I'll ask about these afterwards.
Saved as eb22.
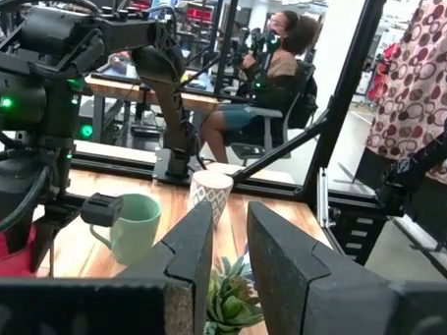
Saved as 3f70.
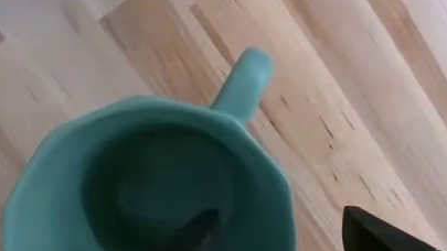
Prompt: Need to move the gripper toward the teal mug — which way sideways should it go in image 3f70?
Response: left

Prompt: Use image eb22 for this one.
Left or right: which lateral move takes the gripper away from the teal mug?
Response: right

